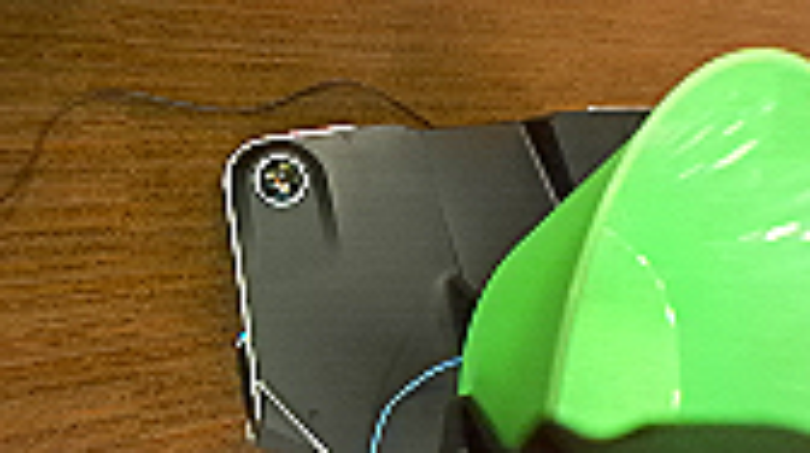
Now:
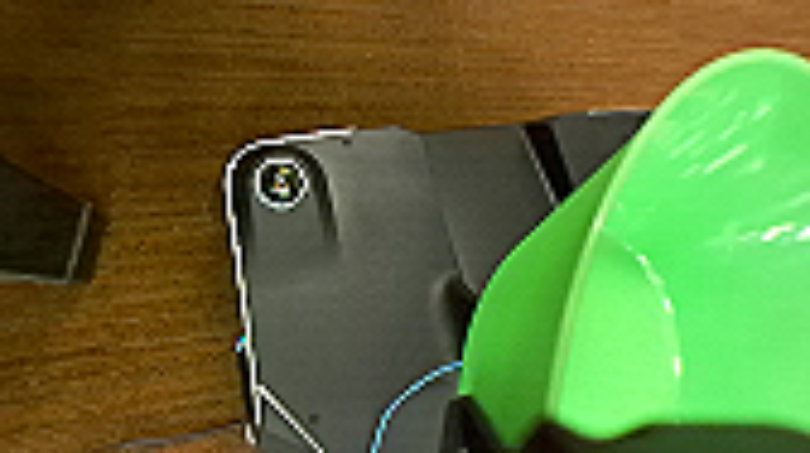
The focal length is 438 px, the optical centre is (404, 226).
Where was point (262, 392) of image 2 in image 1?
[262, 387]
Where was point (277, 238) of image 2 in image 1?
[277, 235]
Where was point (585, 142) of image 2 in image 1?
[586, 139]
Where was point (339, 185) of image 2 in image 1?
[339, 182]
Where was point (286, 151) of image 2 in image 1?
[286, 147]
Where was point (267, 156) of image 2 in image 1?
[267, 153]
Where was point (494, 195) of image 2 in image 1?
[494, 191]
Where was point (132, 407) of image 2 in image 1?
[133, 403]
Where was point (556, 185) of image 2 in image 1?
[556, 183]
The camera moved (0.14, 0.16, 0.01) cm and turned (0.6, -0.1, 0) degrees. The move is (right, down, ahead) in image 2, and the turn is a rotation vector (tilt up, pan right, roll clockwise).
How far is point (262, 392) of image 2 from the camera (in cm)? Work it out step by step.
In image 1: (262, 387)
Lens distortion: small
Corrected for the turn = (262, 387) rotated by (-0.6, 0.1, 0) degrees = (262, 392)
Parallax in x = 262 - 262 = 0 px, too small to triangulate
Estimated depth: about 40.4 cm
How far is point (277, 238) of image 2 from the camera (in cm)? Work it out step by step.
In image 1: (277, 235)
Lens distortion: small
Corrected for the turn = (277, 235) rotated by (-0.6, 0.1, 0) degrees = (278, 240)
Parallax in y = 240 - 238 = 2 px, too small to triangulate
Estimated depth: about 45.2 cm
